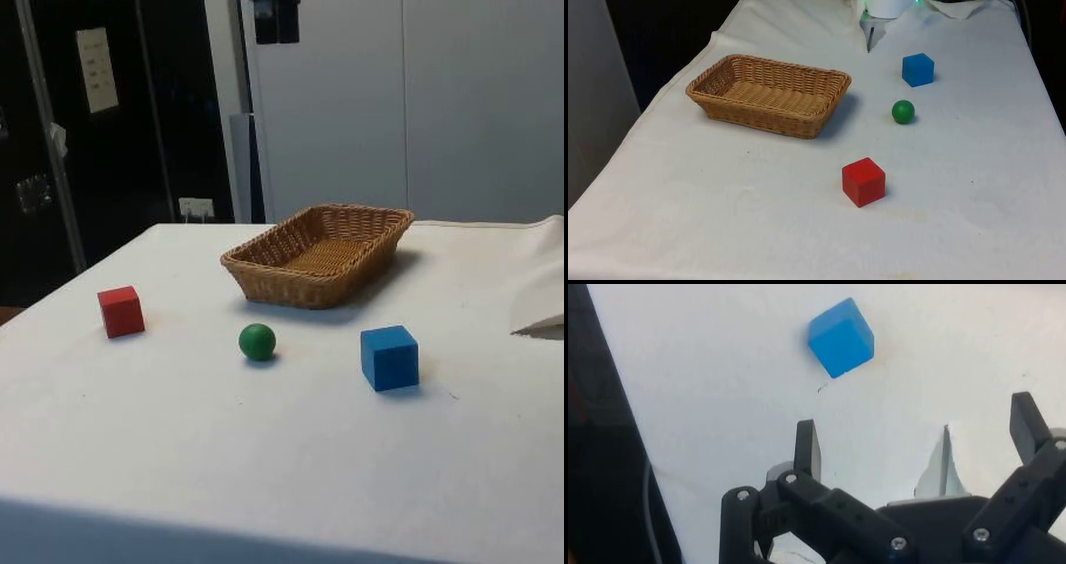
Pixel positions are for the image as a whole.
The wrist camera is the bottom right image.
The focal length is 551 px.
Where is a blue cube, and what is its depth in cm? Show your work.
Location: (842, 336)
Endpoints: (824, 312), (856, 367)
Size in pixels = √((856 − 824)² + (367 − 312)²) = 64 px
Real size ≈ 6.6 cm
Depth = focal length × real size ÷ size in pixels = 551 × 6.6 ÷ 64 = 56.8 cm
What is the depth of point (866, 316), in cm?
57.8
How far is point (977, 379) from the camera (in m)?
0.619
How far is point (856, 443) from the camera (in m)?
0.685
